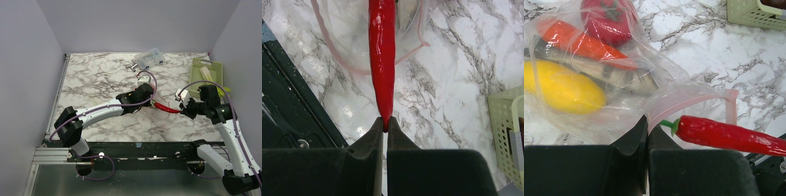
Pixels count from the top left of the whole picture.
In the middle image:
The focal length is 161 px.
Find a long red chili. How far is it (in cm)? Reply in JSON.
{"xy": [381, 53], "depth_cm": 15.8}
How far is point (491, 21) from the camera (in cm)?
33.9
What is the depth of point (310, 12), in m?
0.292
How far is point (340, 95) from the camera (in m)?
0.318
